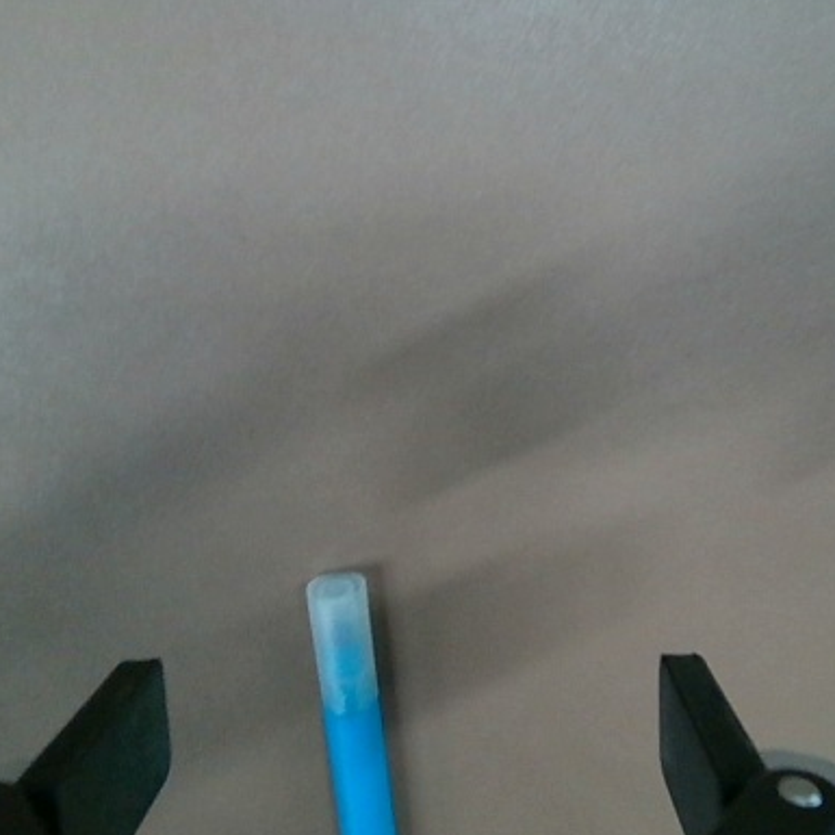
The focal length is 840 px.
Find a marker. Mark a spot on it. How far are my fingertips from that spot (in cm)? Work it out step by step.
Where the fingertips would meet: at (413, 673), depth ≈ 16.4 cm
Marker: at (356, 734), depth ≈ 22.7 cm
Ahead = object depth - fingertip depth = 22.7 - 16.4 = 6.3 cm
Right of the fingertips ≈ -2.0 cm
Down from the fingertips ≈ 4.0 cm
Total distance = sqrt(ahead^2 + right^2 + down^2) = sqrt(6.3^2 + (-2.0)^2 + 4.0^2) = 7.7 cm
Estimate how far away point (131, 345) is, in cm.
20.3
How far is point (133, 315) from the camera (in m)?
0.201
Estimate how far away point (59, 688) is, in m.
0.230
